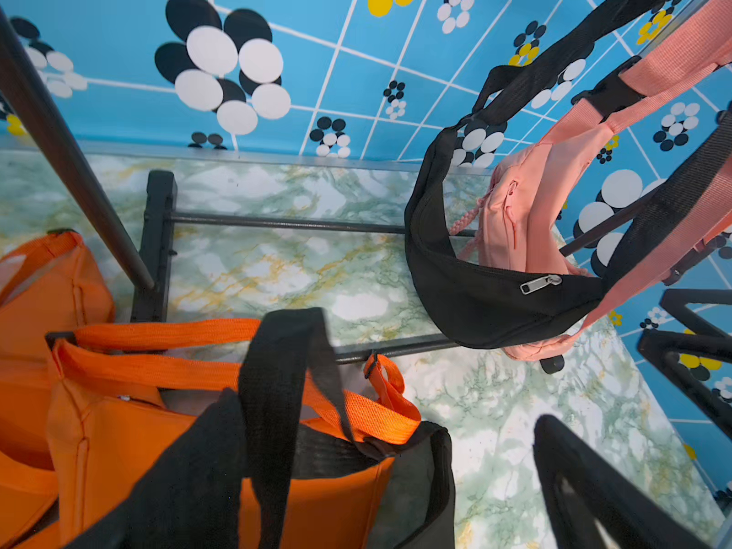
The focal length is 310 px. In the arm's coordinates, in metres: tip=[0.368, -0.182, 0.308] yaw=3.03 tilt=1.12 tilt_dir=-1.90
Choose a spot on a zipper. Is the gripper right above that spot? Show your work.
Zipper: pixel (553, 279)
Spot straight below the gripper: (269, 469)
Gap right in the picture ≈ 0.247 m
Gap up in the picture ≈ 0.159 m
Picture right, in the arm's axes = (cos(yaw), sin(yaw)) = (cos(3.03), sin(3.03)) = (-0.994, 0.111)
Picture up, in the arm's axes = (-sin(yaw), cos(yaw)) = (-0.111, -0.994)
Move = gap right × picture right + gap up × picture up = 0.247 × (-0.994, 0.111) + 0.159 × (-0.111, -0.994) = (-0.263, -0.131) m
New position = tip + move = (0.368, -0.182) + (-0.263, -0.131) = (0.105, -0.313) m
Distance to move = √((-0.263)² + (-0.131)²) = 0.294 m
Lined up (within 0.02 m)? 0.294 ≥ 0.02, so no
